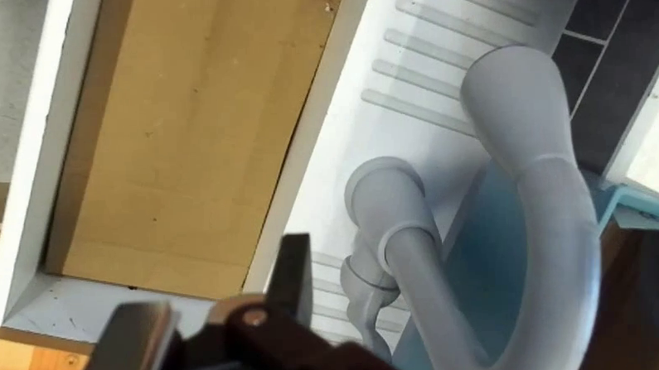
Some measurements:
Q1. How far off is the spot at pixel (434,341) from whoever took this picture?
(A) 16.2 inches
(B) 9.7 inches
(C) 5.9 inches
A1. (B)

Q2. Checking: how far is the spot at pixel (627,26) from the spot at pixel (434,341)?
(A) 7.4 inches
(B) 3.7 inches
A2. (A)

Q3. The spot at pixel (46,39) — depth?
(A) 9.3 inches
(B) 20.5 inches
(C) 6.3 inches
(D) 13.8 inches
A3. (D)

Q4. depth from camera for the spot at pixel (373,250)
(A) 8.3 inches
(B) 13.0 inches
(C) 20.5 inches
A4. (B)

